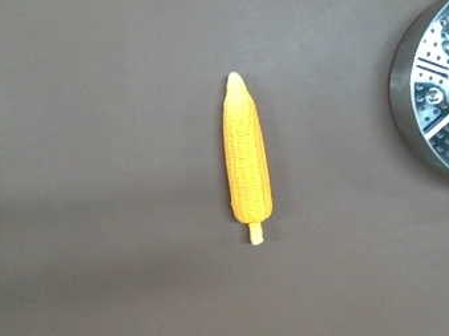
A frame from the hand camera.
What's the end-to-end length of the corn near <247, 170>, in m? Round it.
0.21 m
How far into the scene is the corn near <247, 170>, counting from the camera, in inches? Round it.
24 in
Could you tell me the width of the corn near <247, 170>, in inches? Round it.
2 in
